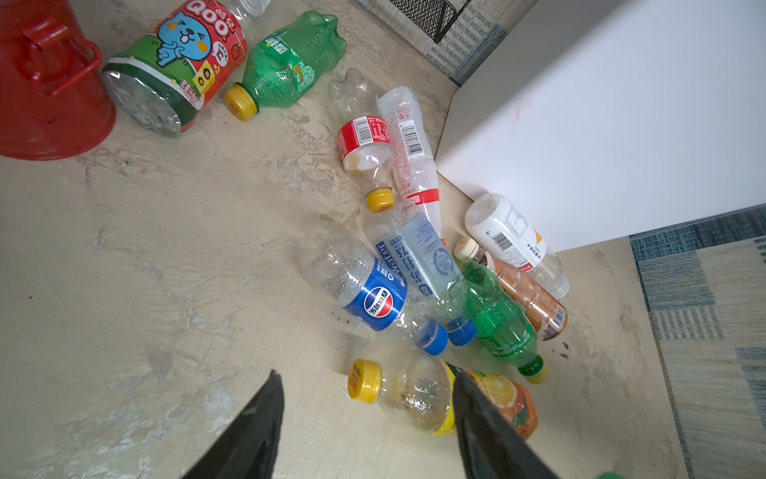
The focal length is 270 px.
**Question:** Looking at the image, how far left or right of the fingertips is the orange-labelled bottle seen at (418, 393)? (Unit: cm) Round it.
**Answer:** 4 centimeters to the right

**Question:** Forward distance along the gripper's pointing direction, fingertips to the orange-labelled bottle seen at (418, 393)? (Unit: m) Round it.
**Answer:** ~0.09 meters

